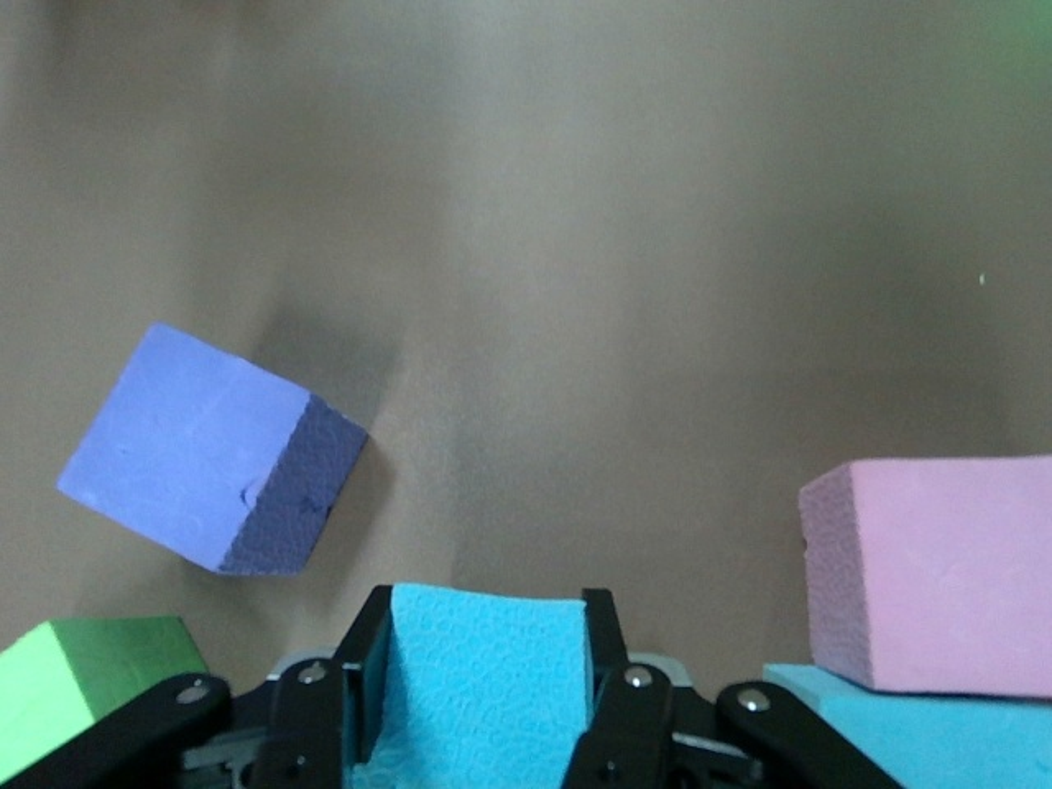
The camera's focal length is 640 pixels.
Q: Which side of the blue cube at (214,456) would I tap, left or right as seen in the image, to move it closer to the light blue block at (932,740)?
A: left
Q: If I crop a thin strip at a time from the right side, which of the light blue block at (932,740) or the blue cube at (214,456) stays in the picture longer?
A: the blue cube
